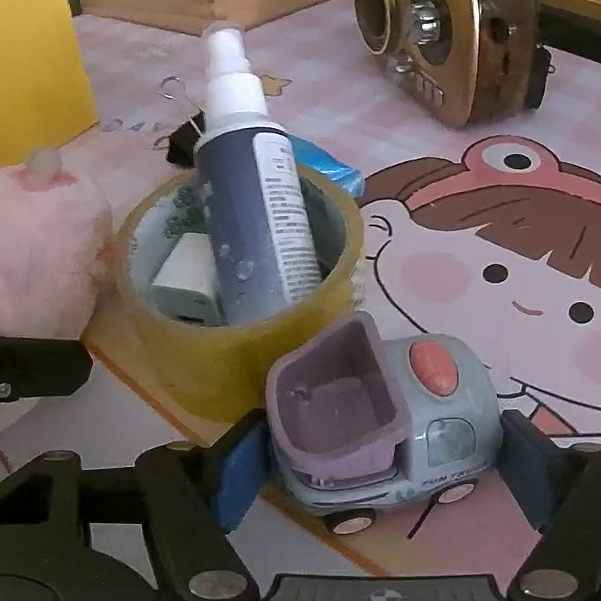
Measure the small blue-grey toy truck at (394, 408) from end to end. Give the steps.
Actual span: about 5.0 cm
Edges: (267, 420), (498, 399)
Span in pixels = sqrt((498 - 267)^2 + (420 - 399)^2) = 232 px
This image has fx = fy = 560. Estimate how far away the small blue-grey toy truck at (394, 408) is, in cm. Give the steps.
Depth = focal length * actual span / span in pixels = 560 * 5.0 / 232 = 12.1 cm
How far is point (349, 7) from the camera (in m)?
0.448
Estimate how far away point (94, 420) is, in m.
0.172
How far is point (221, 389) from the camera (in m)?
0.161
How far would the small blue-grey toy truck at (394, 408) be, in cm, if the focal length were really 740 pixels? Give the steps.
Depth = focal length * actual span / span in pixels = 740 * 5.0 / 232 = 15.9 cm
